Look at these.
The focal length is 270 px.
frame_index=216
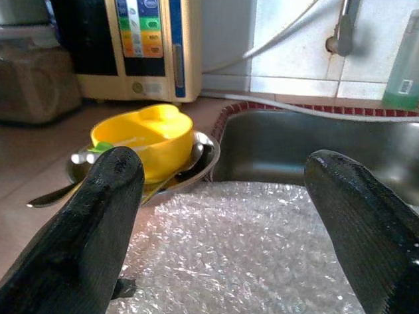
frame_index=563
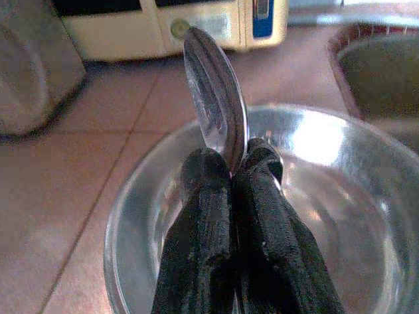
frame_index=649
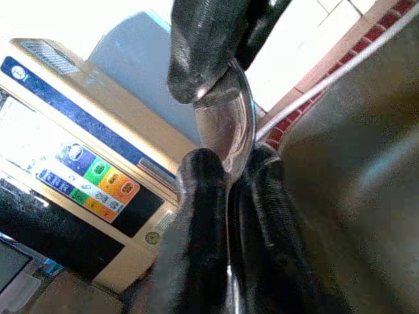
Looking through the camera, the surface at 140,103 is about 14.9in away.
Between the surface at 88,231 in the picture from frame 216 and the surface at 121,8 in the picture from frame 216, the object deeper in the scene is the surface at 121,8 in the picture from frame 216.
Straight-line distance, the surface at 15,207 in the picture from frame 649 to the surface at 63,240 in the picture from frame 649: 2.7in.
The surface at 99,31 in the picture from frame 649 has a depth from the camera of 16.5in.
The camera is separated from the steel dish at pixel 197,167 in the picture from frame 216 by 11.4in.
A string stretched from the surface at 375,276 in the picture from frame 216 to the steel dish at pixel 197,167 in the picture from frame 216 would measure 9.2in.
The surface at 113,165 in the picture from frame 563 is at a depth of 8.2in.
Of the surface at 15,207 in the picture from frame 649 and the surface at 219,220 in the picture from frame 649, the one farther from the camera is the surface at 15,207 in the picture from frame 649.
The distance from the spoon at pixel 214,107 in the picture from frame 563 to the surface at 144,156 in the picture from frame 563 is 4.4in.
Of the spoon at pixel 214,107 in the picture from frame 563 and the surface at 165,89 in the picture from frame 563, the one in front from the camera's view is the spoon at pixel 214,107 in the picture from frame 563.
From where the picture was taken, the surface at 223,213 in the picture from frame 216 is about 8.8in away.
